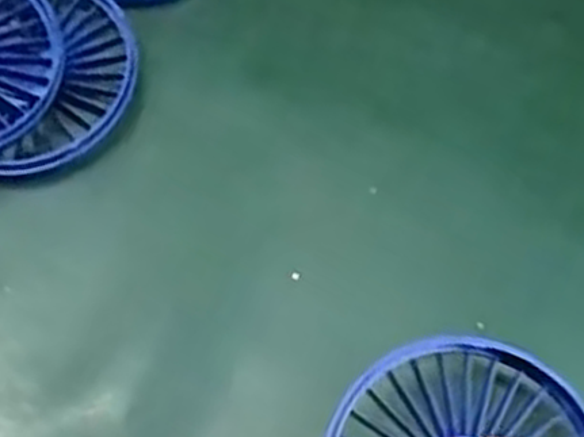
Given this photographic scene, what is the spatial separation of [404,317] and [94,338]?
106mm

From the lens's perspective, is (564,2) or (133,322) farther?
(564,2)

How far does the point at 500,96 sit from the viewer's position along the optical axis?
401mm

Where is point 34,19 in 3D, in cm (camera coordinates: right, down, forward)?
(-10.0, -7.8, 39.9)

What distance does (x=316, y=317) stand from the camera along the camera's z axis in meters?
0.357

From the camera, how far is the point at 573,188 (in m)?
0.386

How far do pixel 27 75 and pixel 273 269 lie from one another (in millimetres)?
120

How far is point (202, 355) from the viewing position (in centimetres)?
34.9

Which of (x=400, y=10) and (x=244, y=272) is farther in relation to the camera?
(x=400, y=10)

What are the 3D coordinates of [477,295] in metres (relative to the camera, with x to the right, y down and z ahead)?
(0.064, 0.027, 0.366)

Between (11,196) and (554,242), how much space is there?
0.198m

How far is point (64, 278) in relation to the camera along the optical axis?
0.366 m

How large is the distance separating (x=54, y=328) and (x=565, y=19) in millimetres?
231

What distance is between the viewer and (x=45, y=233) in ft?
1.226

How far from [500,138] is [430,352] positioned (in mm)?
103

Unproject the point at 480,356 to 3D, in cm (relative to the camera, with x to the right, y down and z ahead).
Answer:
(5.9, 4.3, 33.2)

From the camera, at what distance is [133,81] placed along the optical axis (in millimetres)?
390

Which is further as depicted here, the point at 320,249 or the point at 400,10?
the point at 400,10

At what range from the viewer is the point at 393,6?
419 millimetres

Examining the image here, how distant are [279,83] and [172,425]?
0.136 meters

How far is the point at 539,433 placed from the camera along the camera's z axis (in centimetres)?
33.4
